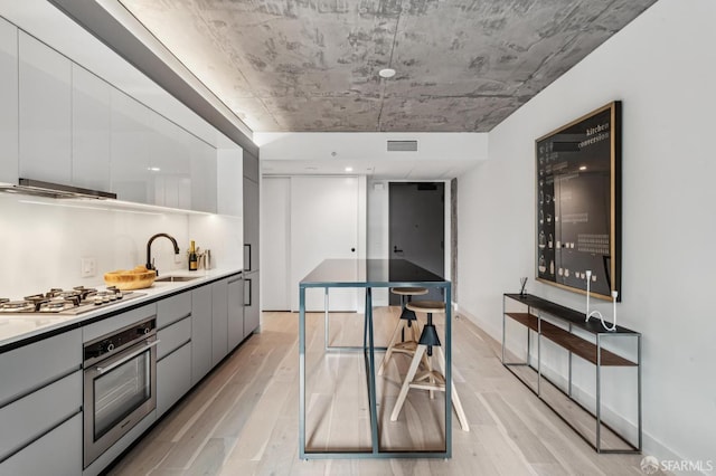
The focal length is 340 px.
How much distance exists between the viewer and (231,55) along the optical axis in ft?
7.96

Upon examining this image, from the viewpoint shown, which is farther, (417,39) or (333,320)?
(333,320)

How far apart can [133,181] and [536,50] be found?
285 cm

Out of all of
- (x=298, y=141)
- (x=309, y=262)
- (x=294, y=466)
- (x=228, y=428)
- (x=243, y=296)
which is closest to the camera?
(x=294, y=466)

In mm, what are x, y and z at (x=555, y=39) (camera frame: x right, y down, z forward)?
(1277, -1284, 2213)

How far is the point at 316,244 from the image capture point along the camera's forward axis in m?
5.36

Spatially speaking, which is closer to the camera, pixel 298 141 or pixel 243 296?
pixel 243 296

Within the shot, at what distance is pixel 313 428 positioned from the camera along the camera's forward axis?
7.15 ft

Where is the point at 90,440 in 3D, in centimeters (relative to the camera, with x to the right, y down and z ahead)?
(-123, 93, 157)

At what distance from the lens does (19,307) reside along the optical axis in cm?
157

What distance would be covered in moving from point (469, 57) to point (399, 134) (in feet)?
6.20

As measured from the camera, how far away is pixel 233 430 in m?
2.16

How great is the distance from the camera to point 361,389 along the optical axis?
274 centimetres

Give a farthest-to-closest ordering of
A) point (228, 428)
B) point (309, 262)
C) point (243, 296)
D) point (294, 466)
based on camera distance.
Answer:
point (309, 262), point (243, 296), point (228, 428), point (294, 466)

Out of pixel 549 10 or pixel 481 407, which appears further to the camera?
pixel 481 407

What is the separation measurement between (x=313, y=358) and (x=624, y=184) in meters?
2.92

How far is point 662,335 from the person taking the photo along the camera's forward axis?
1823 millimetres

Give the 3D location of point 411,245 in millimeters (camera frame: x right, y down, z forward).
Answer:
(927, 127, 5973)

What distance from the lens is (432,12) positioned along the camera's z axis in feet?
6.41

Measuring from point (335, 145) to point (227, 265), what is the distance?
6.39 ft

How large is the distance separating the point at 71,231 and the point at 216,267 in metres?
1.60

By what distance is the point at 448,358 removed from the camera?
1.91m

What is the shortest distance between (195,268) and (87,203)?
134 cm
